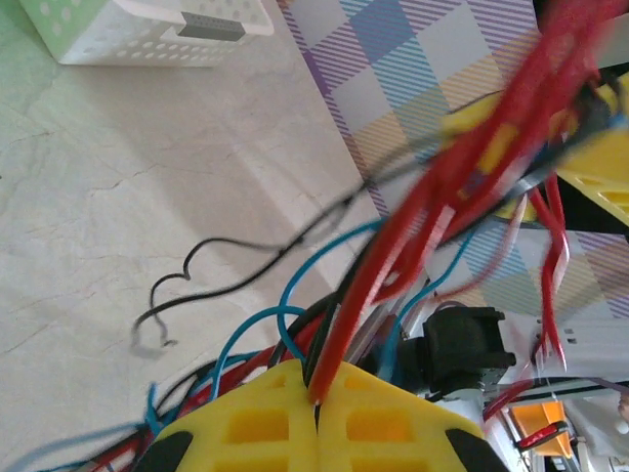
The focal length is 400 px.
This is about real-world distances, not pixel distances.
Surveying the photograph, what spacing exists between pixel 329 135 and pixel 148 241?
40.0 centimetres

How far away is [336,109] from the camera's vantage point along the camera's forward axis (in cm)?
75.2

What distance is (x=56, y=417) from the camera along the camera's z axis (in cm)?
21.6

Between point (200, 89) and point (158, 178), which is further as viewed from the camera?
point (200, 89)

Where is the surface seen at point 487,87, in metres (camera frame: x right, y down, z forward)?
(0.274, -0.236, 0.635)

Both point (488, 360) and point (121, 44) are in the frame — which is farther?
point (488, 360)

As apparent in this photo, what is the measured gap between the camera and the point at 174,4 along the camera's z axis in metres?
0.432

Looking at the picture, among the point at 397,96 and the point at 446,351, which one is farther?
the point at 397,96

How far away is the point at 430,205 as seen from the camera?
0.072 m

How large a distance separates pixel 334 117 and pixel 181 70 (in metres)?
0.396

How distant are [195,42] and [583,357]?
46.2 centimetres

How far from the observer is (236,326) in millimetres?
341

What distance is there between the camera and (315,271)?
18.35 inches

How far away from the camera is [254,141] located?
1.519ft

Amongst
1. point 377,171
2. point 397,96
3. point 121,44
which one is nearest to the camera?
point 121,44

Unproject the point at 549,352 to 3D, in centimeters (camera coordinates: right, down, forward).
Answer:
(22.7, 11.3, 38.5)

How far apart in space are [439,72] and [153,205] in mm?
536

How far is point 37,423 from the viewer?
20.8 cm

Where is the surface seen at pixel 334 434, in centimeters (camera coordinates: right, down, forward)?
(0.3, 3.1, 6.2)

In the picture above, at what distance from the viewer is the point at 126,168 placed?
31.0 cm

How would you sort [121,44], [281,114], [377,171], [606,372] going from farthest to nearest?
[377,171] → [281,114] → [606,372] → [121,44]

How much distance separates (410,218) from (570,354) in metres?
0.403

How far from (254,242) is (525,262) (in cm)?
50.9
